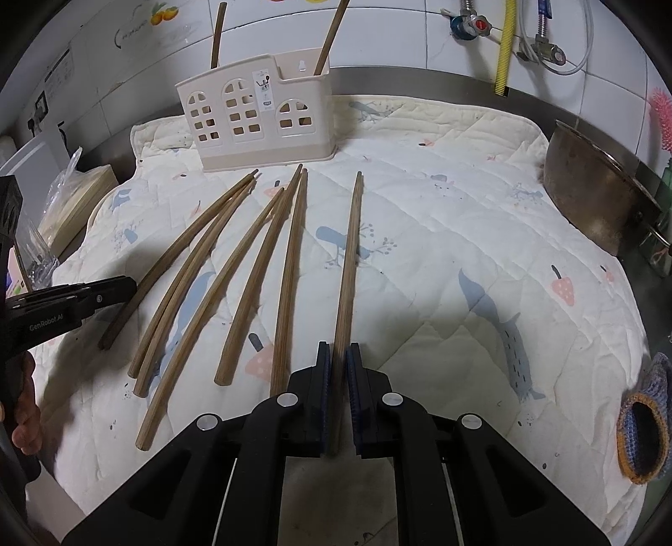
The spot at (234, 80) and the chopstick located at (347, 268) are 25 cm apart.
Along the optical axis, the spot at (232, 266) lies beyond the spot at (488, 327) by 5 cm.
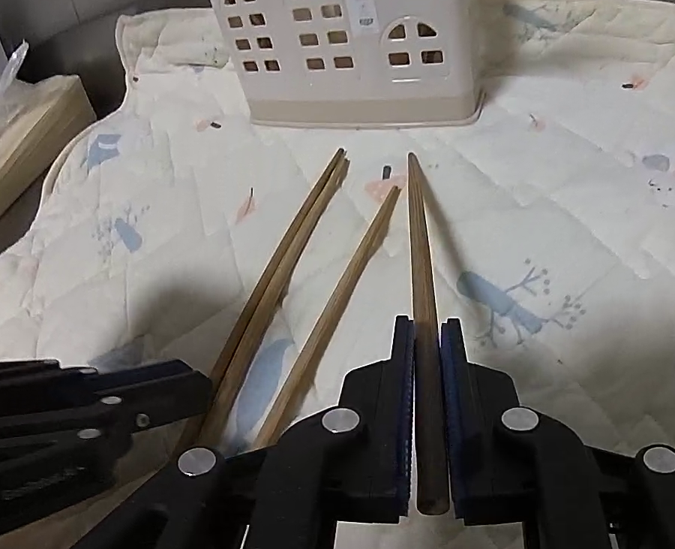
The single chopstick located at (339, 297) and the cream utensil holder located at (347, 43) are 17 cm apart.
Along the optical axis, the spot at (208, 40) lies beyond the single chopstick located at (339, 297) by 19 cm.
